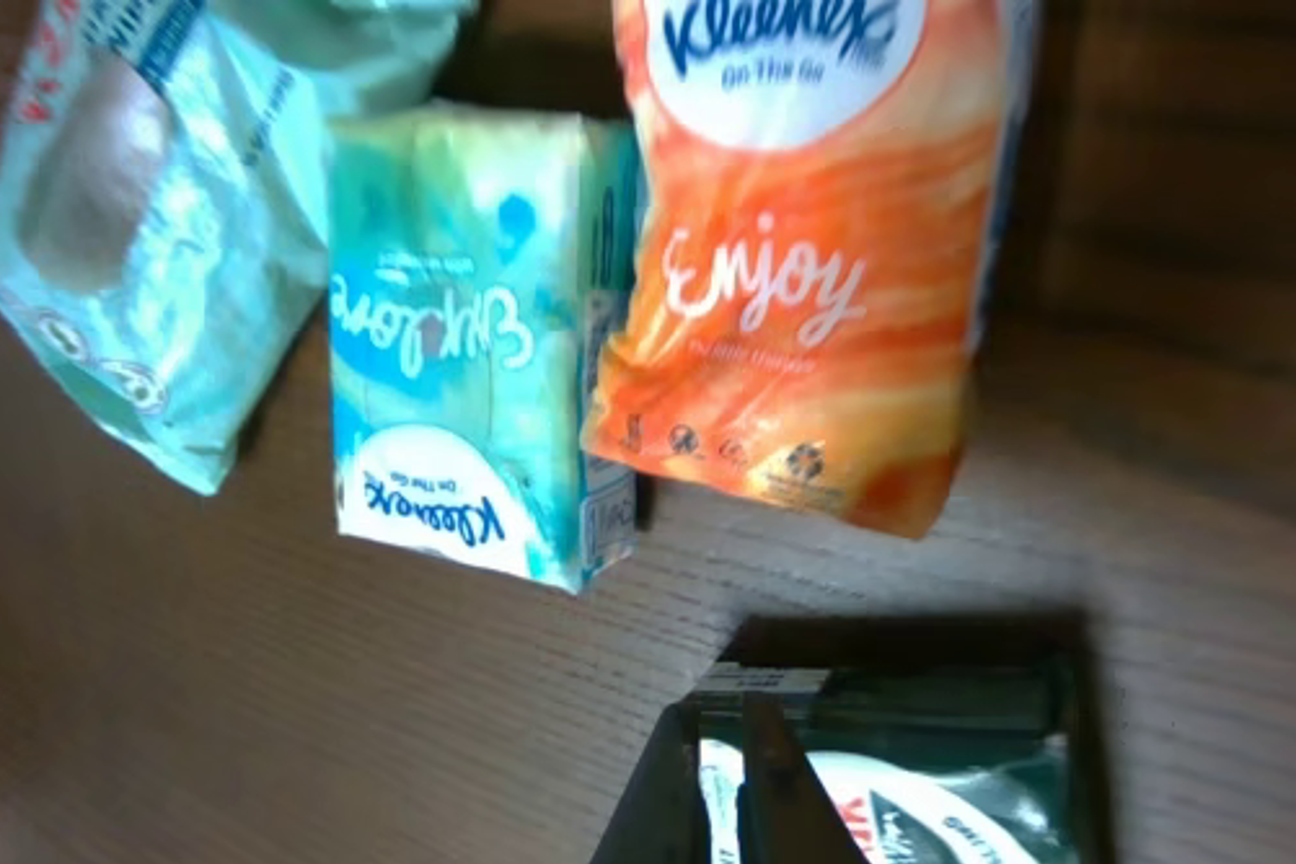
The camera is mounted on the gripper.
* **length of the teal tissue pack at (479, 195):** 7.2 cm
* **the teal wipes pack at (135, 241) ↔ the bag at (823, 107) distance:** 12.8 cm
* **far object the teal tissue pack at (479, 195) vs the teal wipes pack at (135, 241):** the teal wipes pack
